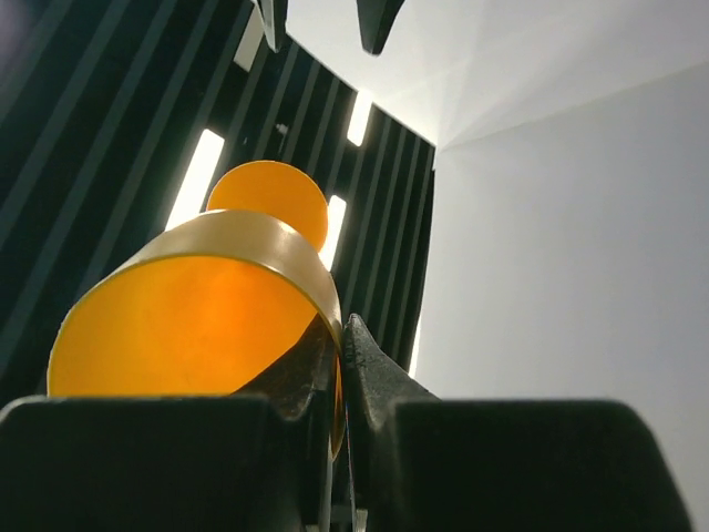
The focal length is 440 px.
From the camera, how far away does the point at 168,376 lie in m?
0.156

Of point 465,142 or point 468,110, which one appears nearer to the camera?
point 468,110

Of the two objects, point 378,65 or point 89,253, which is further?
point 89,253

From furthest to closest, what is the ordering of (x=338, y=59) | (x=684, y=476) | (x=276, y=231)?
(x=338, y=59) > (x=684, y=476) > (x=276, y=231)

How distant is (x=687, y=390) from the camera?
60.8cm

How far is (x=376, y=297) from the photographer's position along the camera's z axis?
8.535 feet

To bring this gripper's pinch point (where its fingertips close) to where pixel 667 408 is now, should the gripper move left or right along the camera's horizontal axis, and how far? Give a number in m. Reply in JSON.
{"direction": "right", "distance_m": 0.464}

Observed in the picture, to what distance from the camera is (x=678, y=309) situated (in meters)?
0.651

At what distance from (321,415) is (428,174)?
10.137 ft

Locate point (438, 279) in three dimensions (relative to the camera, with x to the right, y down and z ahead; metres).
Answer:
(0.216, 0.026, 1.026)

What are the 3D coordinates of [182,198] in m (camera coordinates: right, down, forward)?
(-0.709, -0.302, 1.871)

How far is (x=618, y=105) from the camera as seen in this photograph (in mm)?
837

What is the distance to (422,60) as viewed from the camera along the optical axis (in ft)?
2.789

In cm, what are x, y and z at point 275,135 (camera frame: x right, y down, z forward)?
(-38.9, -72.8, 237.4)

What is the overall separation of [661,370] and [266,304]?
27.45 inches

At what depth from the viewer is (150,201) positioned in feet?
5.976

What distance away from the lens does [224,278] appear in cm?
16.9

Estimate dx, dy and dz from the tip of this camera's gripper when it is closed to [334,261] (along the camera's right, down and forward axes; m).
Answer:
(-0.068, -0.063, 2.305)

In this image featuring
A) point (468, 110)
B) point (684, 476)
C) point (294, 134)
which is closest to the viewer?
point (684, 476)

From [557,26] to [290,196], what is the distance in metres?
0.711

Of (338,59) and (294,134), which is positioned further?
(294,134)

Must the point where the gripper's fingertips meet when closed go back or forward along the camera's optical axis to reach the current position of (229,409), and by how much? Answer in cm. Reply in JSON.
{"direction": "back", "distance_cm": 11.5}

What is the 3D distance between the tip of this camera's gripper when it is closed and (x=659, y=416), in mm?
683

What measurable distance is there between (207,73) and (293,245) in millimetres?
2220

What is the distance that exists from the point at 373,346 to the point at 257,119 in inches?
93.42

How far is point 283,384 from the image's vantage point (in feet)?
0.284

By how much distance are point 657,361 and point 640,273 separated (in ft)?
0.485
